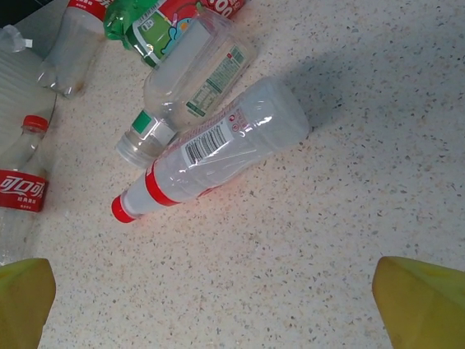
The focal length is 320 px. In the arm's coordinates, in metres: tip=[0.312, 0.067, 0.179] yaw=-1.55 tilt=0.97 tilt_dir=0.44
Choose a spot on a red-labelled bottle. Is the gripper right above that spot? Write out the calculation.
Red-labelled bottle: at (19, 182)
Where the gripper would land: (333, 280)
Gap right in the picture ~ -0.352 m
Gap up in the picture ~ 0.121 m
Picture right, in the arm's axes = (cos(yaw), sin(yaw)) = (cos(-1.55), sin(-1.55)) = (0.021, -1.000)
Picture up, in the arm's axes = (-sin(yaw), cos(yaw)) = (1.000, 0.021)
Move = gap right * picture right + gap up * picture up = -0.352 * (0.021, -1.000) + 0.121 * (1.000, 0.021) = (0.114, 0.355) m
New position = tip + move = (0.312, 0.067) + (0.114, 0.355) = (0.426, 0.422) m
Distance to move = sqrt(0.114**2 + 0.355**2) = 0.373 m
Lined up (within 0.02 m)? 0.373 >= 0.02, so no
